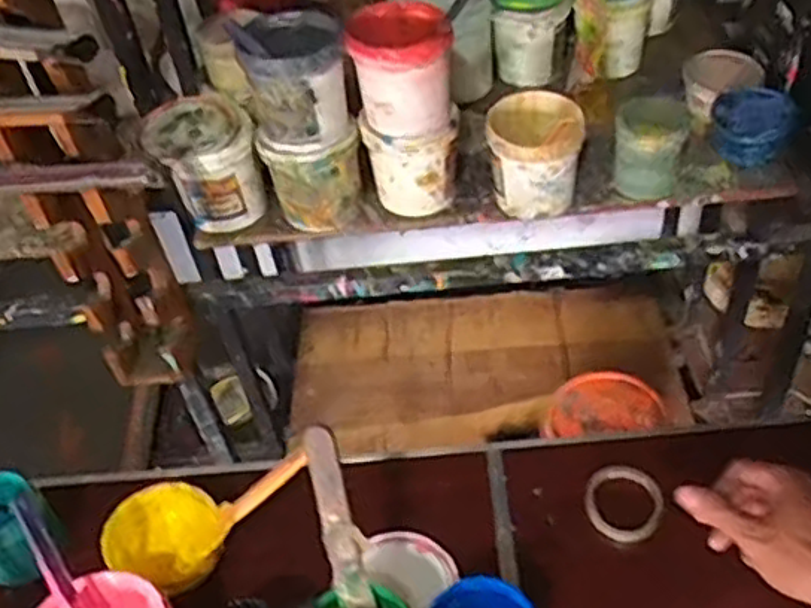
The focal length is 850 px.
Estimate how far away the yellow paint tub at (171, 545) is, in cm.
88.0
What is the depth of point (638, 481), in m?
0.941
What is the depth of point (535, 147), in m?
1.065
